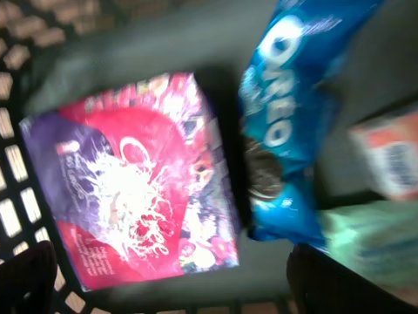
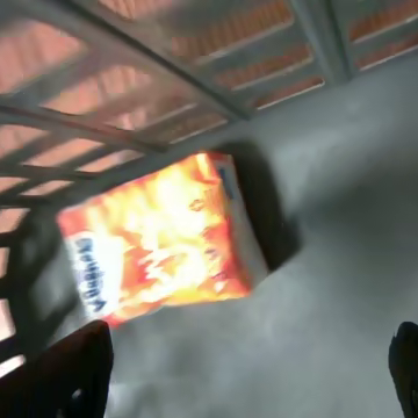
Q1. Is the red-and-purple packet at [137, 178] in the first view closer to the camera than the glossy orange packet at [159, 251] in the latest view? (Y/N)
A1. N.

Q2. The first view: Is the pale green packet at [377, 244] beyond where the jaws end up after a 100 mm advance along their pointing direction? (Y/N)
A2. N.

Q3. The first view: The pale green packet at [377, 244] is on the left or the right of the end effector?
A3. Right.

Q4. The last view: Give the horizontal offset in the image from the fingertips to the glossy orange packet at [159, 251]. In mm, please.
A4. Left: 32 mm.

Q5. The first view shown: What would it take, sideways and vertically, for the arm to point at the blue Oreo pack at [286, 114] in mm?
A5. Right: 73 mm / up: 19 mm.

